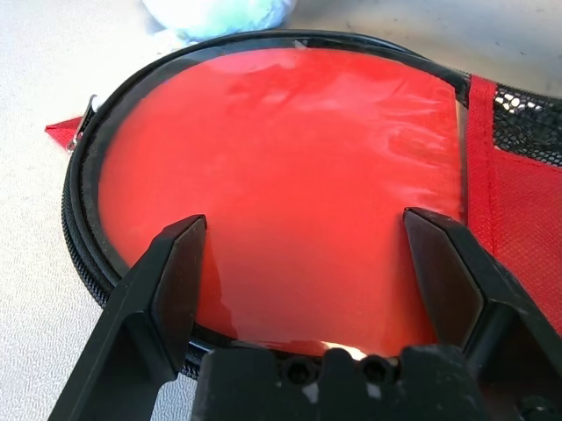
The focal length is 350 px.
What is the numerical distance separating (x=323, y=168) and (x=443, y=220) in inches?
2.22

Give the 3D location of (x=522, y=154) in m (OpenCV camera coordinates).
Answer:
(0.108, -0.026, 0.154)

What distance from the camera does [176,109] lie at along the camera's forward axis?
16.9 centimetres

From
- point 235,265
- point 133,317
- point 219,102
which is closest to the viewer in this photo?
point 133,317

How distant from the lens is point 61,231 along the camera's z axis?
0.472ft

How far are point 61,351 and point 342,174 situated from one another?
12.4cm

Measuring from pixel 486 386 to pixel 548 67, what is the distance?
232 mm

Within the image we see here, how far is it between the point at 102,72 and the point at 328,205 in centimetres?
15.2

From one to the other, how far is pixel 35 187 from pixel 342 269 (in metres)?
0.137

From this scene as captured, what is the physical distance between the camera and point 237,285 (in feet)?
0.397

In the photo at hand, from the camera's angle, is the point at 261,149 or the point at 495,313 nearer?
the point at 495,313

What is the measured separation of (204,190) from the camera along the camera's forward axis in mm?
143

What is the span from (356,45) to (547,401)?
0.181 m

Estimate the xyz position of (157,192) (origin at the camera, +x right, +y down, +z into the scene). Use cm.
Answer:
(-5.0, -0.8, 14.2)

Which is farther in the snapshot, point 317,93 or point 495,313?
point 317,93

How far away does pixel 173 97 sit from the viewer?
0.173m

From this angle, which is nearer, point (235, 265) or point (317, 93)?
point (235, 265)

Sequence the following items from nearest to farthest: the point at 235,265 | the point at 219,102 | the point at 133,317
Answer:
the point at 133,317 < the point at 235,265 < the point at 219,102

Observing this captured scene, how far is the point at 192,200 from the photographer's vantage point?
140 mm

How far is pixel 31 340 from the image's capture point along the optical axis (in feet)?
0.394

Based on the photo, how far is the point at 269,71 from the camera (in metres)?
0.183

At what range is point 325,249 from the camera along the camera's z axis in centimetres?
12.9

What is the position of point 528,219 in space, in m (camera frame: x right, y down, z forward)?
(0.100, 0.003, 0.139)
